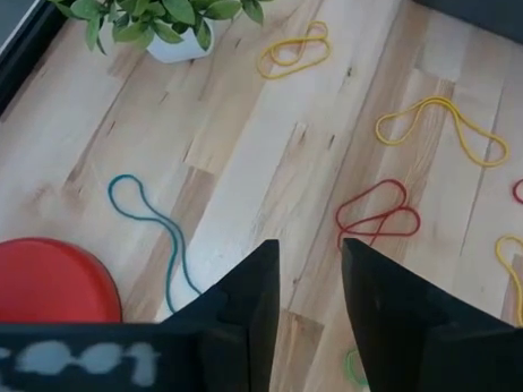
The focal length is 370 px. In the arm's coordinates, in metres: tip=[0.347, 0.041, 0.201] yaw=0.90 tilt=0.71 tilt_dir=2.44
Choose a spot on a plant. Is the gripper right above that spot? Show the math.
Plant: pixel (148, 10)
Spot straight below the gripper: (288, 304)
Error right in the picture ~ -0.102 m
Error up in the picture ~ 0.191 m
Picture right, in the arm's axes = (cos(yaw), sin(yaw)) = (cos(0.90), sin(0.90)) = (0.622, 0.783)
Picture up, in the arm's axes = (-sin(yaw), cos(yaw)) = (-0.783, 0.622)
Move = error right * picture right + error up * picture up = -0.102 * (0.622, 0.783) + 0.191 * (-0.783, 0.622) = (-0.213, 0.039) m
Target = tip + move = (0.347, 0.041) + (-0.213, 0.039) = (0.134, 0.080) m
Distance to move = sqrt((-0.213)**2 + 0.039**2) = 0.217 m
Lined up (within 0.02 m)? 0.217 >= 0.02, so no
